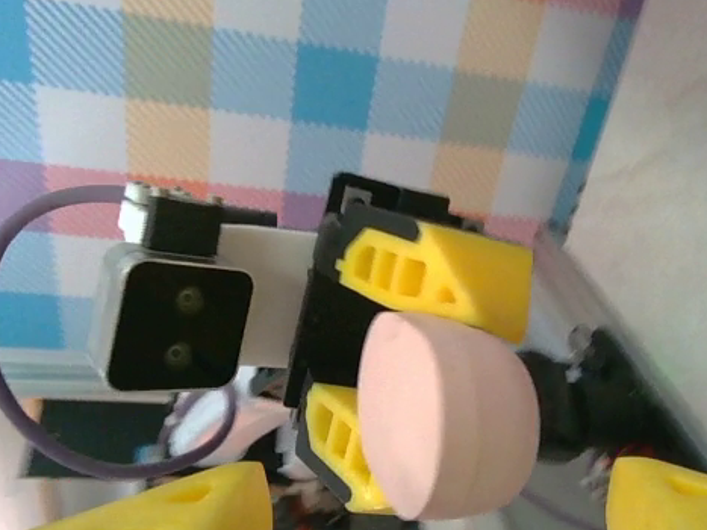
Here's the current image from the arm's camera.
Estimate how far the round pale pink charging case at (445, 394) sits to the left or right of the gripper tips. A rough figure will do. 2 mm right
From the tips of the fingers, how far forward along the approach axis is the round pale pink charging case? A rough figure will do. 21 mm
